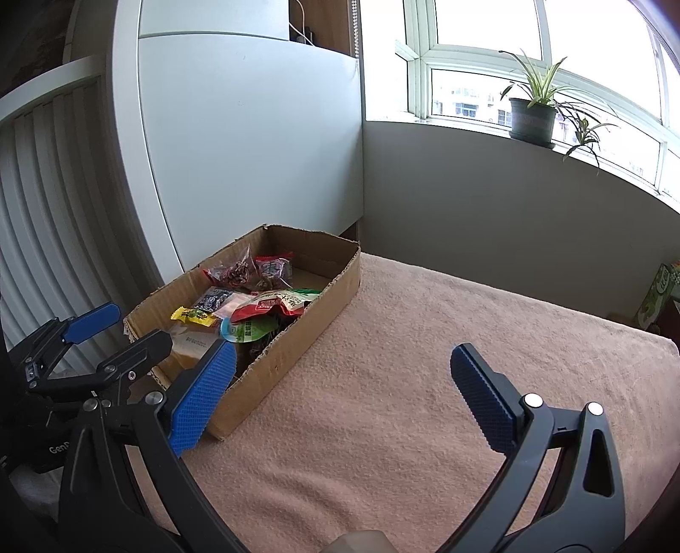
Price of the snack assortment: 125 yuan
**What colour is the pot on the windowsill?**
The pot is dark grey, almost black.

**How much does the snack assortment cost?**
125 yuan

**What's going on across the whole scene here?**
An open cardboard box full of colourful packets sits on a soft pinkish surface, with dark gripper parts with blue pads in the foreground. Behind it are a pale cabinet and a plain wall, and a potted plant with long thin leaves stands on the sill of a bright window.

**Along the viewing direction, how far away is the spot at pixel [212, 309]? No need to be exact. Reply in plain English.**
24 centimeters or so.

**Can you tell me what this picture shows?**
A robot gripper with blue pads reaches over a pinkish cloth surface where an open cardboard box holds an assortment of colourful packets.

